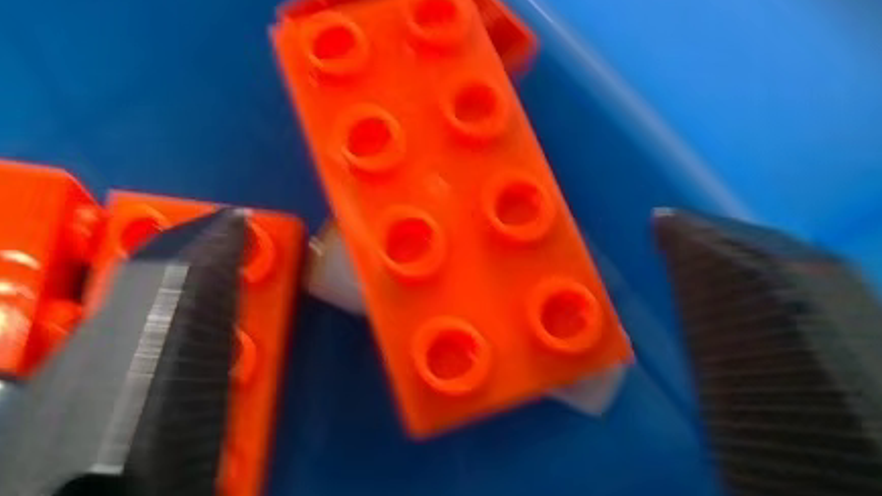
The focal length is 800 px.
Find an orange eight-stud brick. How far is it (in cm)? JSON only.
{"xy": [433, 186], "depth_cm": 11.0}
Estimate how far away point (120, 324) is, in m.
0.07
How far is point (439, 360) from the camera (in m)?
0.10
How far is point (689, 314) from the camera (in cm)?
9.2
